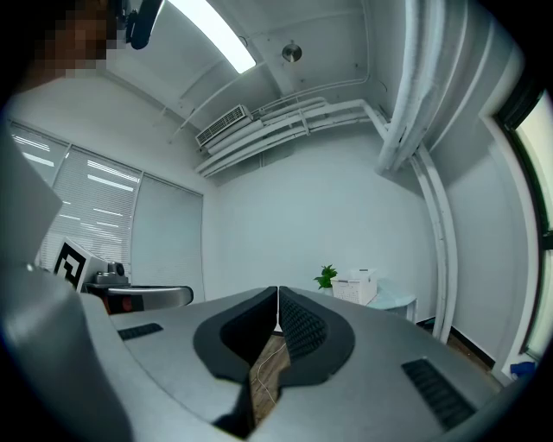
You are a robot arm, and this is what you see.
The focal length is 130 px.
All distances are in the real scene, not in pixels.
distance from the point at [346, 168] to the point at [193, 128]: 282 cm
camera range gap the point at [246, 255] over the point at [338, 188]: 39 cm
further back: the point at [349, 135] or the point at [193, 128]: the point at [193, 128]
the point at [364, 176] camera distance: 144 cm
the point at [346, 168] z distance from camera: 155 cm
